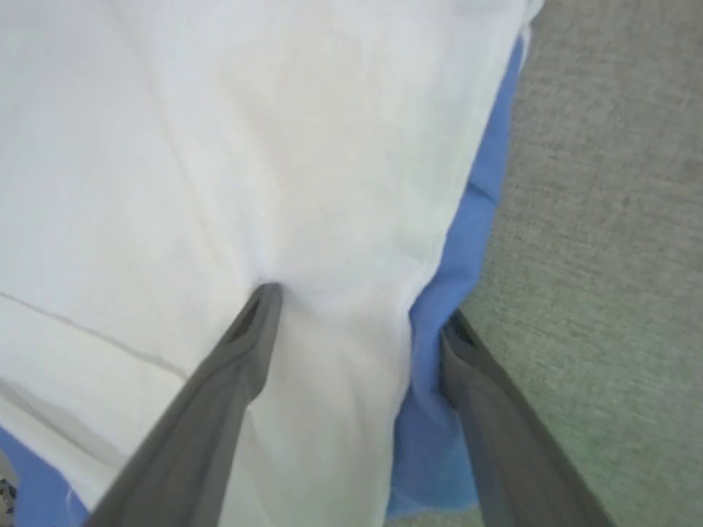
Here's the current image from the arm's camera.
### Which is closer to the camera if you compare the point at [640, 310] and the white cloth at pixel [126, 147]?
It's the point at [640, 310].

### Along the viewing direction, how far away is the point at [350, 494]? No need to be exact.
10 cm from the camera.

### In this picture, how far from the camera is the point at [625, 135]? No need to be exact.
It's roughly 8 cm from the lens.

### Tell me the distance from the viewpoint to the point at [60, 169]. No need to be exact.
13 cm, roughly.

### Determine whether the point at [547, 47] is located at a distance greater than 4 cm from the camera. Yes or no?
Yes.

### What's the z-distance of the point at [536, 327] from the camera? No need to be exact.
Estimated at 9 cm.

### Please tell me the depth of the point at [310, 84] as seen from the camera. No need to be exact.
Roughly 10 cm from the viewpoint.

